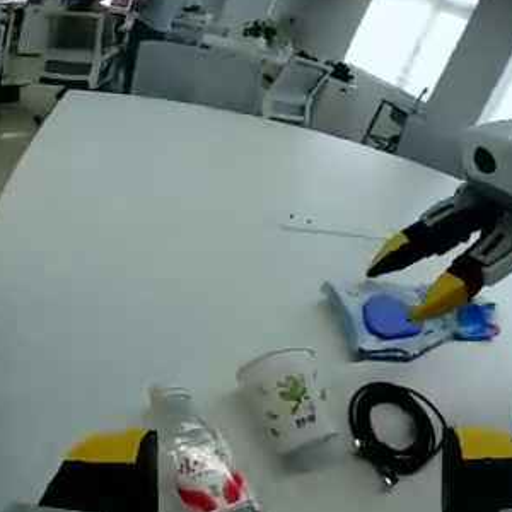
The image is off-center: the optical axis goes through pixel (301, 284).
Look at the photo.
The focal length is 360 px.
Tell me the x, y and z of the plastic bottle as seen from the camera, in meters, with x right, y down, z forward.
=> (-0.053, 0.148, 0.184)
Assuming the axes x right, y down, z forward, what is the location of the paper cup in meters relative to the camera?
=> (-0.010, 0.100, 0.272)
